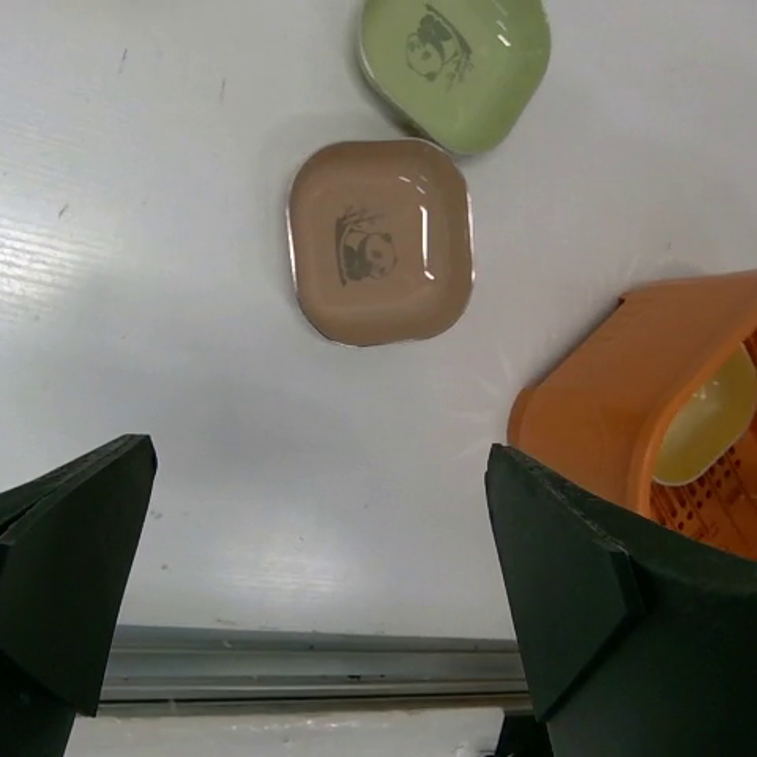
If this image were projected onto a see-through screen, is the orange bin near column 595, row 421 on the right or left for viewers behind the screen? left
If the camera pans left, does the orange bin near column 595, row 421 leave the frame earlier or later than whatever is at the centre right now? earlier
